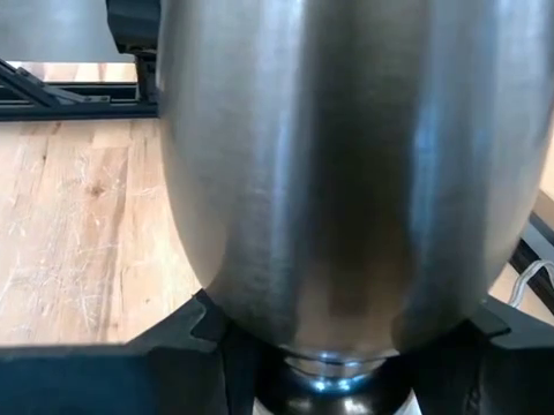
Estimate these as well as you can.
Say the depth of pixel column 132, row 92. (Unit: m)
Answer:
0.547 metres or so.
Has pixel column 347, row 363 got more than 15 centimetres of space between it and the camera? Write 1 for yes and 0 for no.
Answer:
0
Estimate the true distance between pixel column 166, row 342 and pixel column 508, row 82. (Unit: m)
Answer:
They're about 0.061 metres apart.
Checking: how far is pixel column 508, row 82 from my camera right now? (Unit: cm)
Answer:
I'd estimate 4.8 centimetres.
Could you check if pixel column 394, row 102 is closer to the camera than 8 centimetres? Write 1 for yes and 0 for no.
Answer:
1
